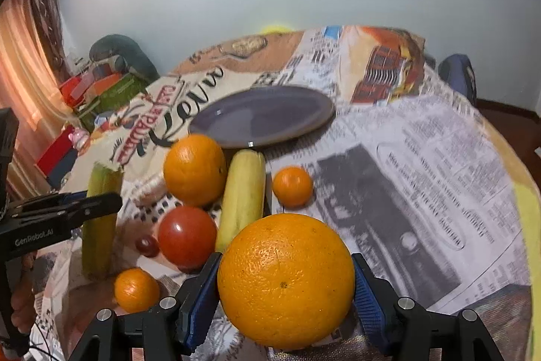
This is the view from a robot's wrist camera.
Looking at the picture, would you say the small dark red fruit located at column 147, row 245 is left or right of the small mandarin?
left

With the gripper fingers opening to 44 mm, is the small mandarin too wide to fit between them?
no

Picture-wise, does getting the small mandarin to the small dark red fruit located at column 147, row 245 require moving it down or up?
down

